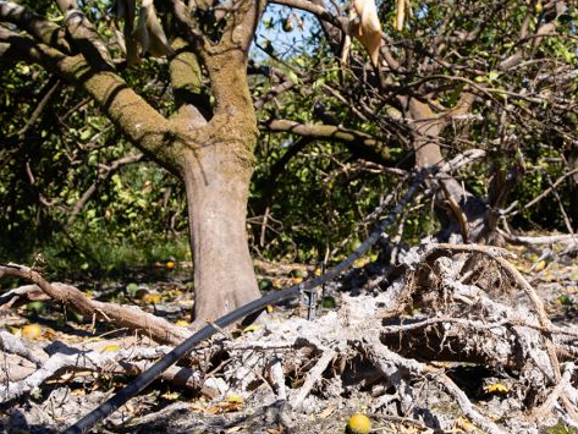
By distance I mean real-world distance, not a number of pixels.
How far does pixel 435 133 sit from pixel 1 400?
3406 millimetres

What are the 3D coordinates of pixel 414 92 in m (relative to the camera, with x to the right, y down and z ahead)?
(0.87, -0.86, 5.95)

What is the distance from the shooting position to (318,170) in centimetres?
723

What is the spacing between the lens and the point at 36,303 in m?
6.15

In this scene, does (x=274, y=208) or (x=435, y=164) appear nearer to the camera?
(x=435, y=164)

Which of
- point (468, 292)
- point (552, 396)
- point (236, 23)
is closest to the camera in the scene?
point (552, 396)

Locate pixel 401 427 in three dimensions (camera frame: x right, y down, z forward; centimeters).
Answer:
(48, 91, 365)

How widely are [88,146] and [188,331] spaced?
10.6 ft

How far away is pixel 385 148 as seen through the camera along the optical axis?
6.42 m

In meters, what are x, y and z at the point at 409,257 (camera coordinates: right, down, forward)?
(0.61, 0.20, 4.29)

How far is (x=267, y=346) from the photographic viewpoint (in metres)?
3.80

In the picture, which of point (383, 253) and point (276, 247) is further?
point (276, 247)

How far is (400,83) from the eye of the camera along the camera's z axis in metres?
5.91

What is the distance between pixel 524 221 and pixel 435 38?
4.50 metres

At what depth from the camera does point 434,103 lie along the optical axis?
6.16 m

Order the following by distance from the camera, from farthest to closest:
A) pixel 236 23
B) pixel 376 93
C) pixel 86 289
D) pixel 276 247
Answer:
pixel 276 247, pixel 86 289, pixel 376 93, pixel 236 23

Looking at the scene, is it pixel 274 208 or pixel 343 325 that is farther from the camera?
pixel 274 208

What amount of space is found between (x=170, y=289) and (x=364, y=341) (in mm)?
3237

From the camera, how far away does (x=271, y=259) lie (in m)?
8.44

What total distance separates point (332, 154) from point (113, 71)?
2372 millimetres

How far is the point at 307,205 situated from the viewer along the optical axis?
753 centimetres

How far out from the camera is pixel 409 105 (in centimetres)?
629

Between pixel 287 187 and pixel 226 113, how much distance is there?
2.87 m
